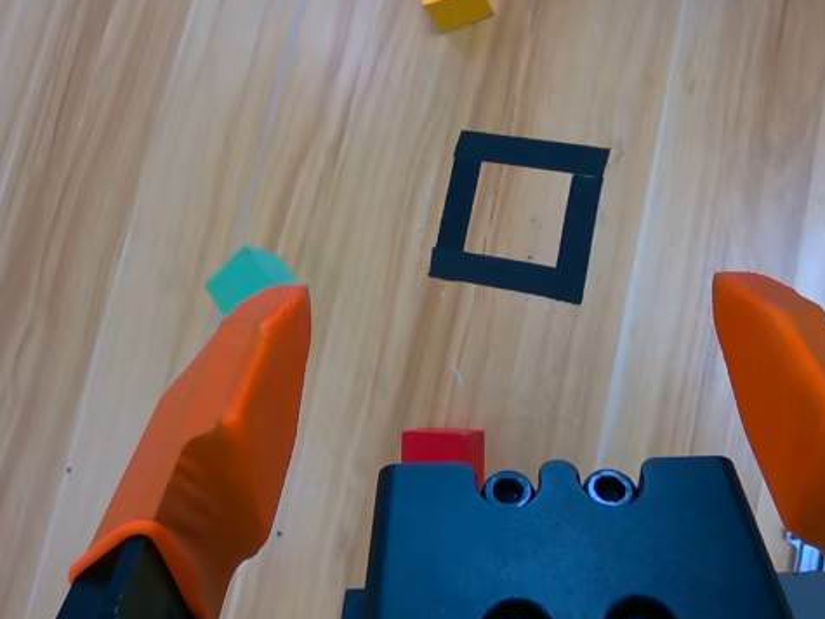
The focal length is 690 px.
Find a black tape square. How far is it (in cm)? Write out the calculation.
Pixel: (560, 282)
Endpoints: (447, 199), (594, 226)
Apparent size = √((594 − 447)² + (226 − 199)²) = 149 px
Physical size ≈ 10.0 cm
Depth = focal length × physical size ÷ apparent size = 690 × 10.0 ÷ 149 = 46.3 cm
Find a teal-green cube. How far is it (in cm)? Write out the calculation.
Pixel: (254, 270)
Endpoints: (209, 293), (280, 260)
Apparent size = √((280 − 209)² + (293 − 260)²) = 78 px
Physical size ≈ 5.2 cm
Depth = focal length × physical size ÷ apparent size = 690 × 5.2 ÷ 78 = 46.0 cm
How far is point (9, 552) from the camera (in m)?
0.52
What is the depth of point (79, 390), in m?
0.52
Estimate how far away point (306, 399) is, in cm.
46.7
